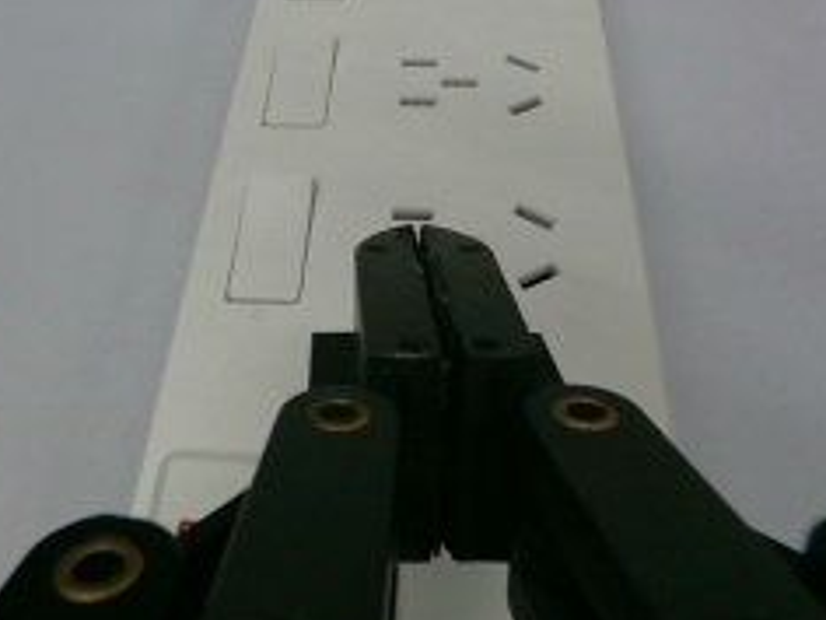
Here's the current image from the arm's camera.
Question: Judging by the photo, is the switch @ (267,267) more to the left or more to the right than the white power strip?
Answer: Left.

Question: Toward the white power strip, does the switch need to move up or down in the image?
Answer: Up.

